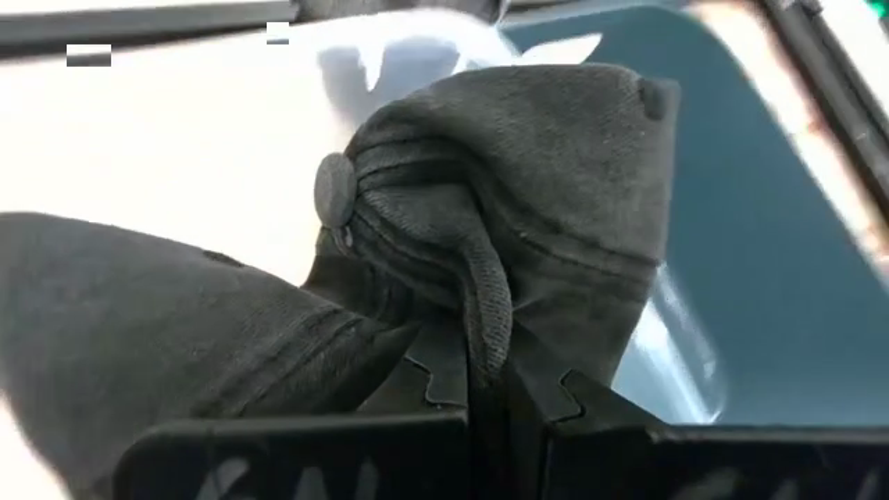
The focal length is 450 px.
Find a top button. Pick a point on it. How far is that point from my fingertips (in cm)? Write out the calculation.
Where the fingertips would meet: at (489, 332), depth ≈ 11.0 cm
Top button: at (335, 188), depth ≈ 10.4 cm
Ahead = object depth − fingertip depth = 10.4 − 11.0 = -0.6 cm
Right of the fingertips ≈ -3.6 cm
Down from the fingertips ≈ -3.4 cm
Distance = √(ahead² + right² + down²) = √((-0.6)² + (-3.6)² + (-3.4)²) = 5.0 cm
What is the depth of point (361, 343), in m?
0.098
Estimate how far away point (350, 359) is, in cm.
9.7
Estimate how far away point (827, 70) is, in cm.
47.3
